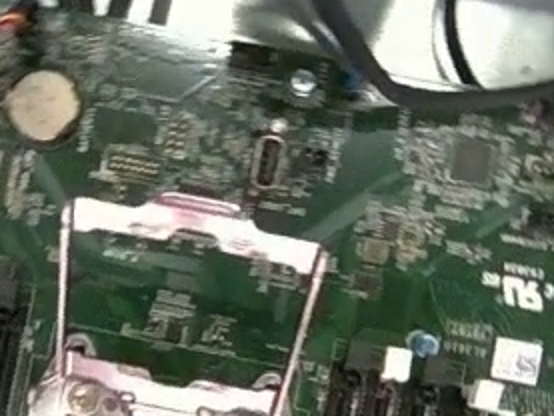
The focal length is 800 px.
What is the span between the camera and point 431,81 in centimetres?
24.8

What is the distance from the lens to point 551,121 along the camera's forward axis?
238mm

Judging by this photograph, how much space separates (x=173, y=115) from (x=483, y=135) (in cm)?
8.8

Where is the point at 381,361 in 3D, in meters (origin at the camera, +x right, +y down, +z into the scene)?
(0.026, 0.039, 0.206)

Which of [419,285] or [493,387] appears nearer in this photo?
[493,387]

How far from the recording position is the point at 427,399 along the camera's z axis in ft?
0.697

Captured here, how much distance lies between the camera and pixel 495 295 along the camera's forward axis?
0.757ft

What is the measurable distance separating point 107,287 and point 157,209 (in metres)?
0.026

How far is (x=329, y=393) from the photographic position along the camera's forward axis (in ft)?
0.720

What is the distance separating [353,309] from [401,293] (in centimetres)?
1.4

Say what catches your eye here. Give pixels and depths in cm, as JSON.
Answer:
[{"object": "cpu cover", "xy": [189, 219], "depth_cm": 22.4}]

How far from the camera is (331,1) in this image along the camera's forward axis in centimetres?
18.7

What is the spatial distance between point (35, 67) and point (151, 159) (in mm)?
43

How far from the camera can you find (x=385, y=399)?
0.707ft

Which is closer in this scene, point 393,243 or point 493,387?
point 493,387

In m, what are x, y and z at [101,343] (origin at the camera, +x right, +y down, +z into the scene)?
(-0.050, 0.038, 0.218)

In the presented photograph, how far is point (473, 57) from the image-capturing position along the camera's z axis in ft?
0.821
